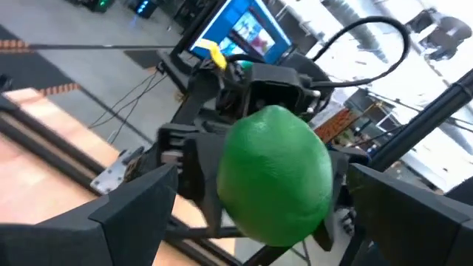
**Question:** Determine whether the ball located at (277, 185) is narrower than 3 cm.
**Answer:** No

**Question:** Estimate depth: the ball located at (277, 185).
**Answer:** ~12 cm

